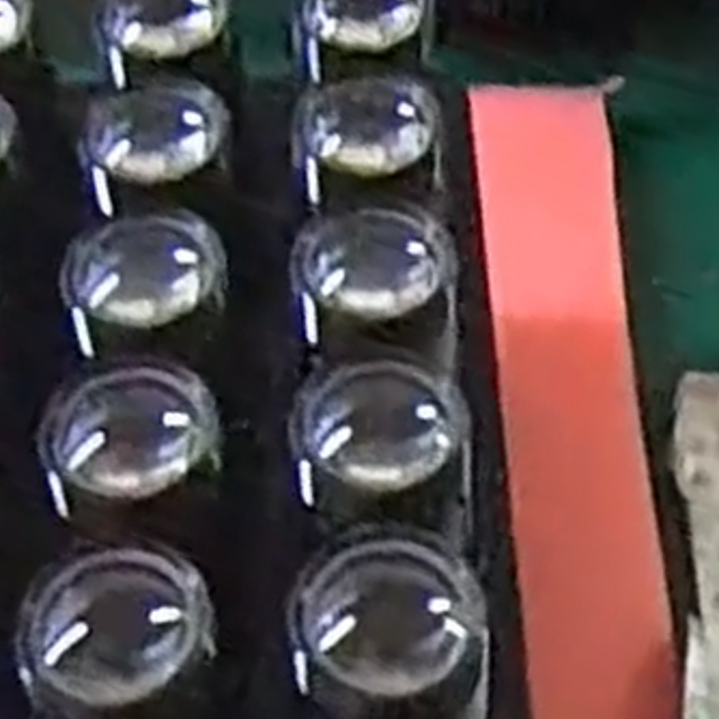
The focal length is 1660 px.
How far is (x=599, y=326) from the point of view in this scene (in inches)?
13.29

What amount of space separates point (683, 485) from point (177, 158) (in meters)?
0.141

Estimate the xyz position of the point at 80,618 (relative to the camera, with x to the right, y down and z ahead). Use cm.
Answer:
(-3.3, 3.1, 20.2)

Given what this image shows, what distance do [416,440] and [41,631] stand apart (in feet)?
0.166

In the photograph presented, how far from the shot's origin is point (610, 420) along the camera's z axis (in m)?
0.327

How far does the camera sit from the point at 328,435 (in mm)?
213

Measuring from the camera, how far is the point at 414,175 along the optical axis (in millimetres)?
239

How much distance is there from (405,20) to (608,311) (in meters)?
0.106

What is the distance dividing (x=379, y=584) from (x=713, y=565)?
5.46 inches

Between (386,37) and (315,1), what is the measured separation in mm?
16

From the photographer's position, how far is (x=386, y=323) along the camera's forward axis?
22.1 cm

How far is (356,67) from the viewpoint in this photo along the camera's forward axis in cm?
25.5

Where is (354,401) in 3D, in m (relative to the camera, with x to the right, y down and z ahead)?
(-0.001, 0.005, 0.214)

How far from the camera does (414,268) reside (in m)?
0.227

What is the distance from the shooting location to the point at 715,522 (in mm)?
328

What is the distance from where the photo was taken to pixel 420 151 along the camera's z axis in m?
0.241

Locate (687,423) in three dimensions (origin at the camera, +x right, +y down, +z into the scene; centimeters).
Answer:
(6.7, 1.3, 34.2)
